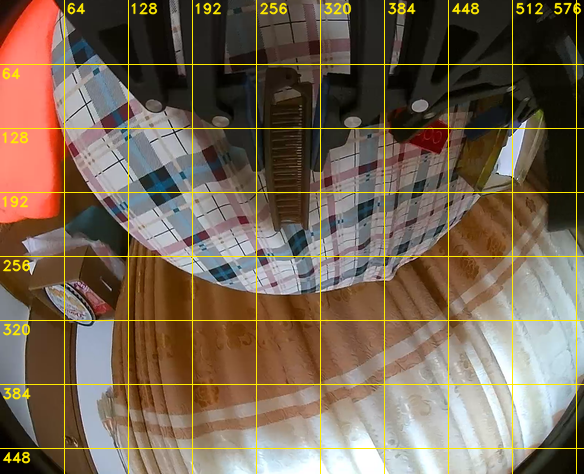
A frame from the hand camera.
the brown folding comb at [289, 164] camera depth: 4.5 inches.
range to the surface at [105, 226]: 24.5 inches.
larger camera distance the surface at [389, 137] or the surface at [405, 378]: The surface at [405, 378].
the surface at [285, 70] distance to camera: 3.4 inches.
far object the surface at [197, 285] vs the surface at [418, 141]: The surface at [197, 285].
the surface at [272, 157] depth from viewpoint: 4.4 inches.
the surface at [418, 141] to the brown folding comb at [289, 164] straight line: 4.8 inches.
